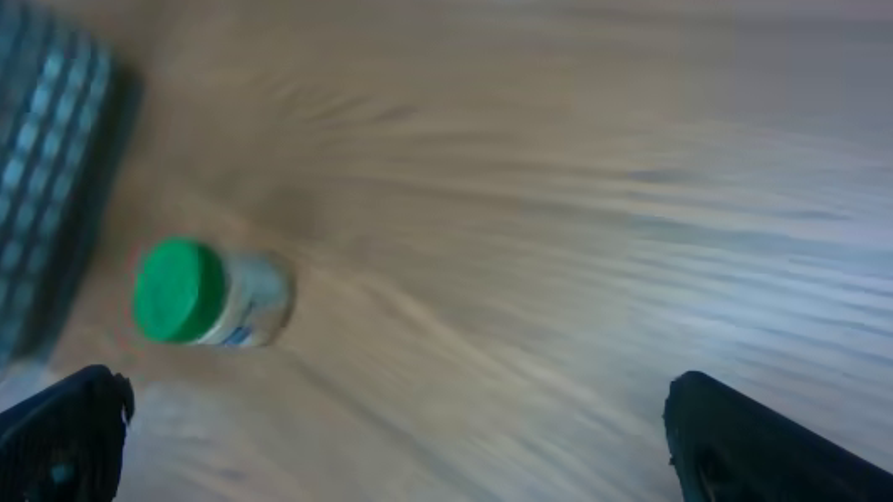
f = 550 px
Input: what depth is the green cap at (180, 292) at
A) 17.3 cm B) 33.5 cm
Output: B
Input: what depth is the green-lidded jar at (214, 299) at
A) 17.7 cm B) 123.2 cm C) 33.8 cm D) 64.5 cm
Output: C
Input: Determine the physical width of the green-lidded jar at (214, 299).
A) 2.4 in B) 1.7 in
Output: A
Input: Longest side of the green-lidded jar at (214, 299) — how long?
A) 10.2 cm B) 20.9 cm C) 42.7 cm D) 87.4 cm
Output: A
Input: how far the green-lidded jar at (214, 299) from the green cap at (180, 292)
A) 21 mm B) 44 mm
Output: A
